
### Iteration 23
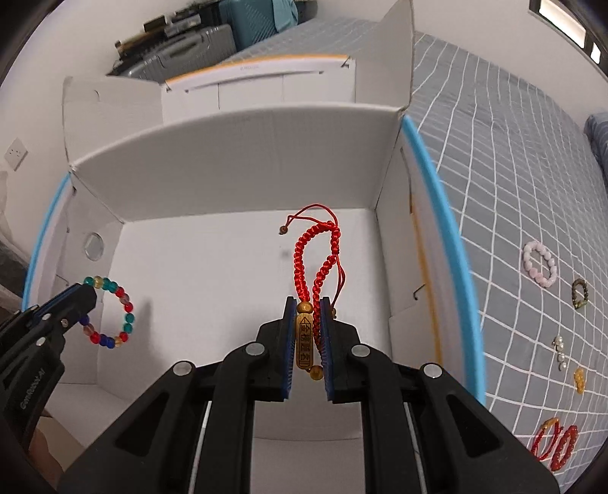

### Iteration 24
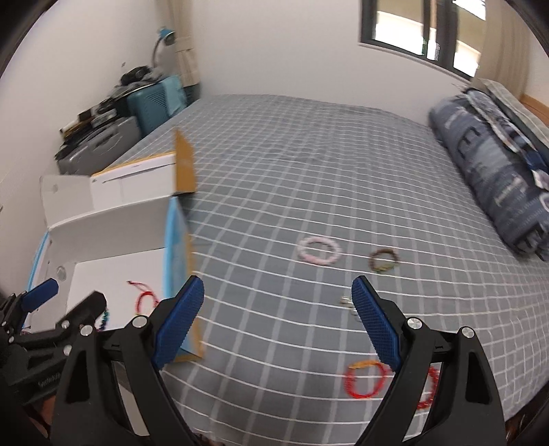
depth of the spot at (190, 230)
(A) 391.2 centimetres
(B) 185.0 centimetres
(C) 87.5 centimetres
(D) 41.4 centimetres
(D) 41.4 centimetres
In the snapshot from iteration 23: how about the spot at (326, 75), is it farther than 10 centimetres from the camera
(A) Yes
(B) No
(A) Yes
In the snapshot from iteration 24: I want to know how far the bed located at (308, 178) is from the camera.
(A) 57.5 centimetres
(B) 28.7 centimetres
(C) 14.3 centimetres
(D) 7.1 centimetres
(A) 57.5 centimetres
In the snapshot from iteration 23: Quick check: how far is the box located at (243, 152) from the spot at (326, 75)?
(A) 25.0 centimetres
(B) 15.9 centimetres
(A) 25.0 centimetres
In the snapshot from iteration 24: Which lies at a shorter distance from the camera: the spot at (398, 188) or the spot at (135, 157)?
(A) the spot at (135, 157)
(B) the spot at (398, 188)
(B) the spot at (398, 188)
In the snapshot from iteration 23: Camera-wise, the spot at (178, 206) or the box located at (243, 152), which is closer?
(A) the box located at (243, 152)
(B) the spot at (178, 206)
(A) the box located at (243, 152)
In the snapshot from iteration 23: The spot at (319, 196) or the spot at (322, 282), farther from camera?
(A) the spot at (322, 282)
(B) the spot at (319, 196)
(B) the spot at (319, 196)
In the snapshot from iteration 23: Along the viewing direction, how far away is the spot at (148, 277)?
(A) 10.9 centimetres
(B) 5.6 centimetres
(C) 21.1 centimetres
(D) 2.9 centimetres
(C) 21.1 centimetres
